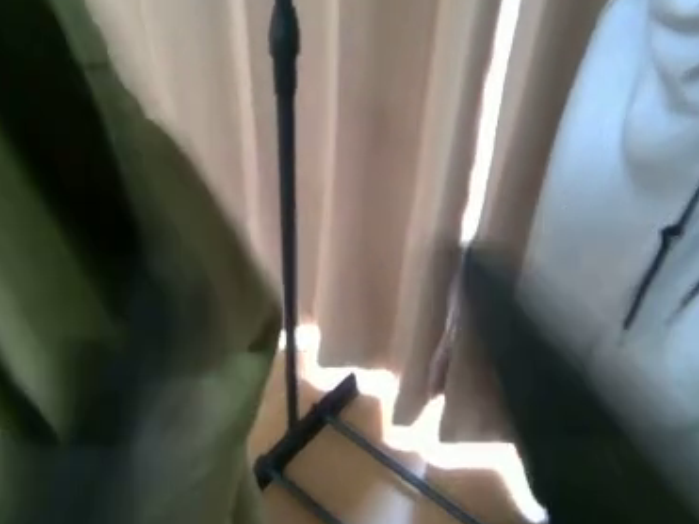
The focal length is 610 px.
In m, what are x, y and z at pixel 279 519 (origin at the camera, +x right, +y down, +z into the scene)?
(-0.124, 0.459, 1.060)

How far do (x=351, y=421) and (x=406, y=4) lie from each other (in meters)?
0.784

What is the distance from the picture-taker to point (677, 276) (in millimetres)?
408

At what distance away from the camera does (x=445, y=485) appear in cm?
109.4

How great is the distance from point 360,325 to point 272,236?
232 millimetres

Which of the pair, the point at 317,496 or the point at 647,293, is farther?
the point at 317,496

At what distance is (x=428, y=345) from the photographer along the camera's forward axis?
1.050 m

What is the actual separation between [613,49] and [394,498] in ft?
2.687

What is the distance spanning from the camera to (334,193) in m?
0.959

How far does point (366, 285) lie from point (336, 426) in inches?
12.16

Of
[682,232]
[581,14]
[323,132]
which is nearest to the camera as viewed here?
[682,232]

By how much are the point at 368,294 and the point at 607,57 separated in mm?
599

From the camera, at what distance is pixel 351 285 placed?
3.538 feet

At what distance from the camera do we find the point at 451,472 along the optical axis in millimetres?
1111

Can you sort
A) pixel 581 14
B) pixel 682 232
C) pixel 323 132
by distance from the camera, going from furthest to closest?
pixel 323 132, pixel 581 14, pixel 682 232

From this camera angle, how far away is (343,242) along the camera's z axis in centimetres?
101.7

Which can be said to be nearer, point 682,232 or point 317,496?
point 682,232

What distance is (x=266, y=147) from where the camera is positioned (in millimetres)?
975

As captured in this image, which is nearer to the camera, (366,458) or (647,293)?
(647,293)

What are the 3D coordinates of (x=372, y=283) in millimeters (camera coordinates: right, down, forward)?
(36, 38, 1040)

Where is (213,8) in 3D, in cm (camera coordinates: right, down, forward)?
(-20.1, -37.4, 88.8)

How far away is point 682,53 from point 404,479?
859mm

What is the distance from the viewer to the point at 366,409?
1.204m
